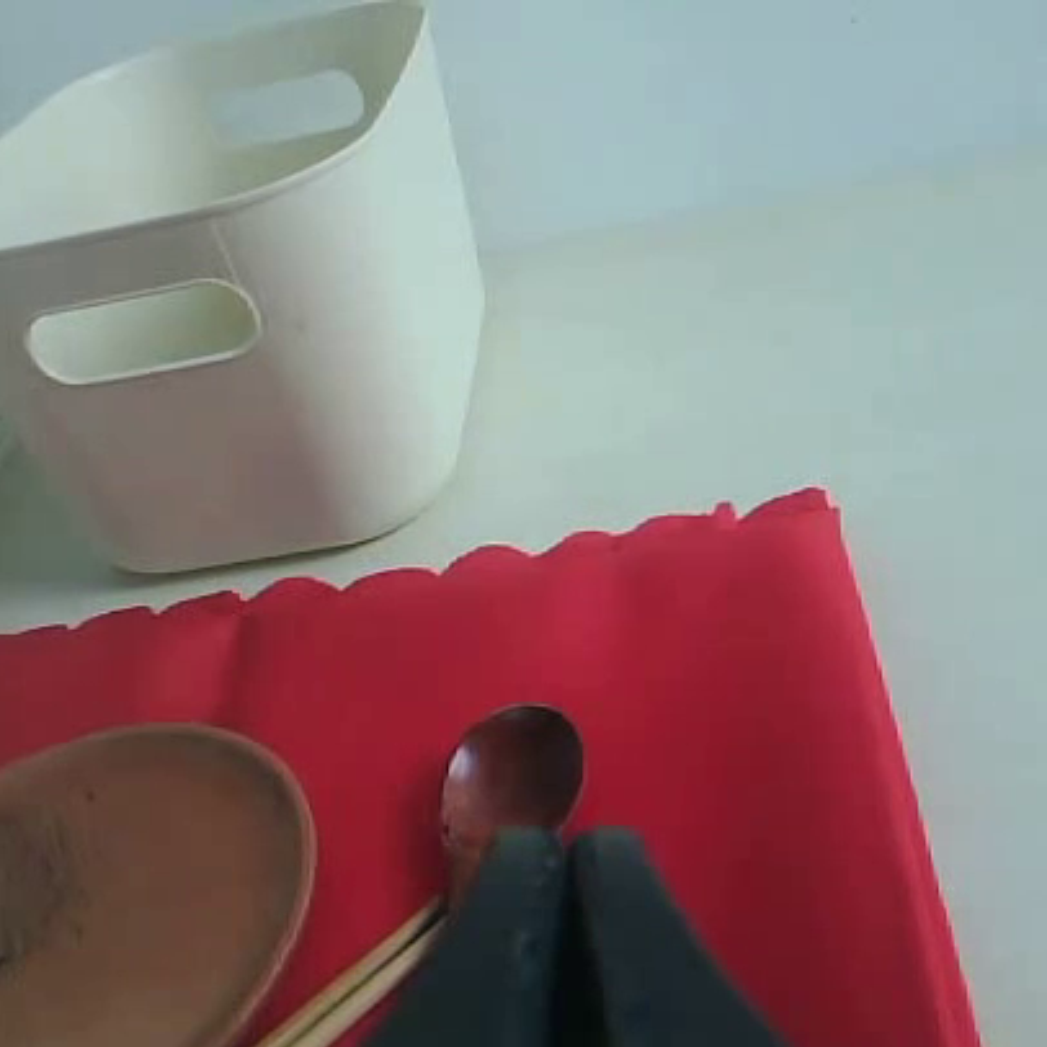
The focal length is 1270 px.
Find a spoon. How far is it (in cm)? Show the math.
Pixel: (519, 762)
Edge pixels: (442, 830), (576, 733)
Size in the image = √((576 − 442)² + (830 − 733)²) = 165 px
Actual size ≈ 4.6 cm
Depth = focal length × actual size ÷ size in the image = 1270 × 4.6 ÷ 165 = 35.4 cm
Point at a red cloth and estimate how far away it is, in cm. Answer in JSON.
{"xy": [702, 643], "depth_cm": 39.0}
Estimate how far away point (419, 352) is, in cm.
48.0
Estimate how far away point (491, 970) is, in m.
0.089
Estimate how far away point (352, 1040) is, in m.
0.310
